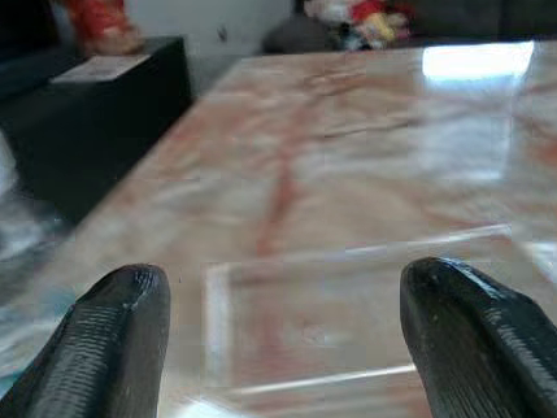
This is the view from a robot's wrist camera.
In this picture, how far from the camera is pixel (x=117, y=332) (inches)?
The depth is 2.7 in.
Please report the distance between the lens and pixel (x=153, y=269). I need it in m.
0.097 m, roughly.
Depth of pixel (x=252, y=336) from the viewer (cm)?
Approximately 28.1 cm.
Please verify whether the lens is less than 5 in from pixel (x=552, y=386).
yes
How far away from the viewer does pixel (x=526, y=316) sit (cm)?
It's about 7.4 cm away.
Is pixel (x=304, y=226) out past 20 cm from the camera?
yes
